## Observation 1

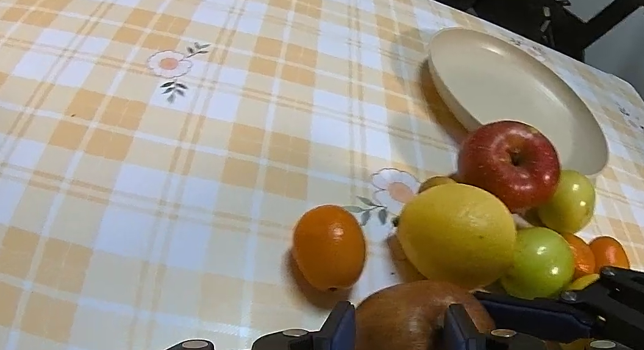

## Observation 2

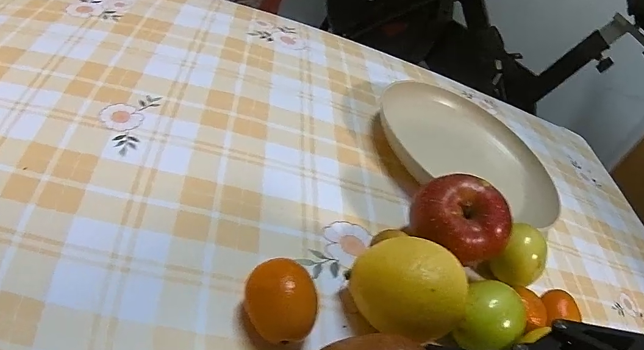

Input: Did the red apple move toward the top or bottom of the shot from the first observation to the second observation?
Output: Bottom
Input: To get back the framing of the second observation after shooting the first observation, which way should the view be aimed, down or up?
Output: Up
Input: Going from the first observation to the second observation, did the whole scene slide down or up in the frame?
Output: Down
